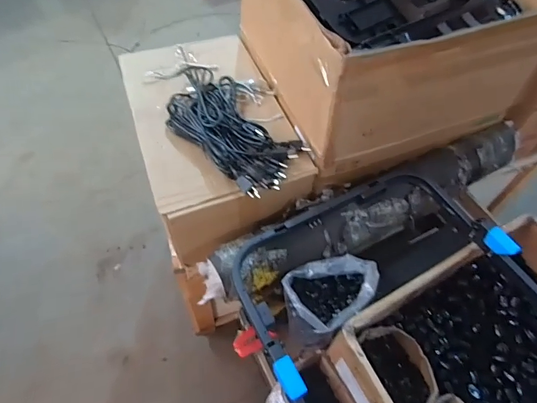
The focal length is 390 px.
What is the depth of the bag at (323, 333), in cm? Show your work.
Edges: (281, 282), (379, 282)
Actual size ≈ 21.0 cm
Size in pixels = 379 - 281 = 98 px
Distance from the camera = focal length × actual size / size in pixels = 390 × 21.0 / 98 = 83.6 cm
